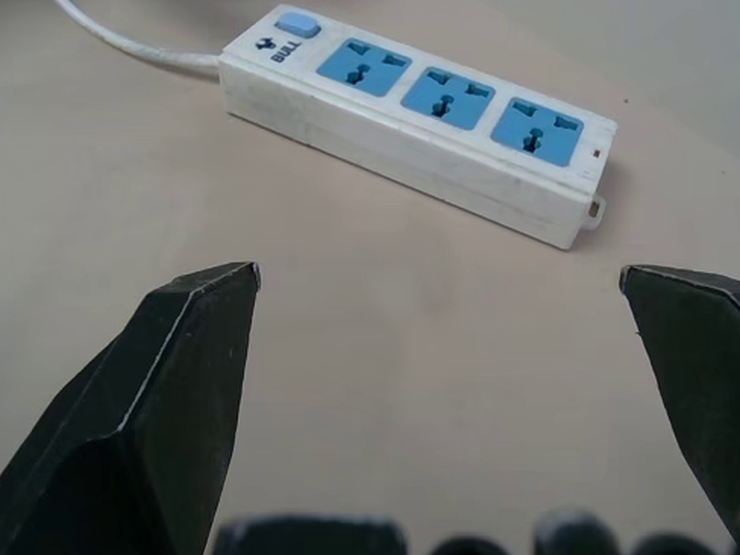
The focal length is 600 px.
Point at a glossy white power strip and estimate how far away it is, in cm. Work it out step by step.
Pixel: (275, 90)
Endpoints: (233, 42), (596, 188)
Apparent size = √((596 − 233)² + (188 − 42)²) = 391 px
Actual size ≈ 17.6 cm
Distance from the camera = focal length × actual size / apparent size = 600 × 17.6 / 391 = 27.0 cm
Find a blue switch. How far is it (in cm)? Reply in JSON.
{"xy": [299, 23], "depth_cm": 29.2}
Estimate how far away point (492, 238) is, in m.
0.267
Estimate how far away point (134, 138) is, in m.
0.283
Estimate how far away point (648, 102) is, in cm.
35.0
